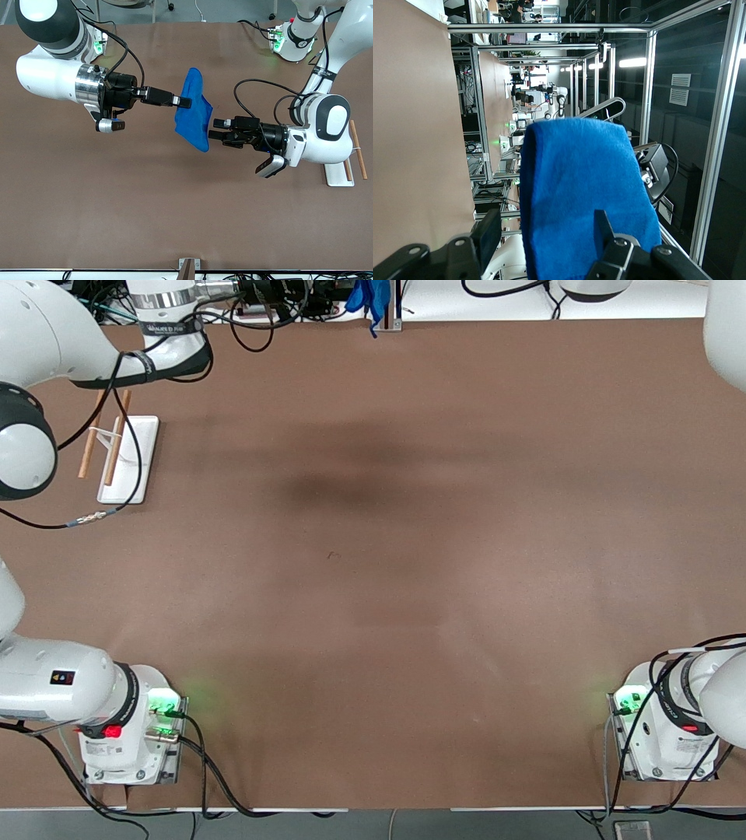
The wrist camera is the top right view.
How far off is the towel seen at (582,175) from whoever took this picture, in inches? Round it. 7in
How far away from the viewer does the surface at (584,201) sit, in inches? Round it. 7in
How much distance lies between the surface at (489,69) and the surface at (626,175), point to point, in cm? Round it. 229cm
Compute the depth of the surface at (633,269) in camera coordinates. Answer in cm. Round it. 10cm
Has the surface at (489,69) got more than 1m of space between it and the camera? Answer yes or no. Yes
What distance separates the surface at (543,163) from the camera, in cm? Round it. 17cm
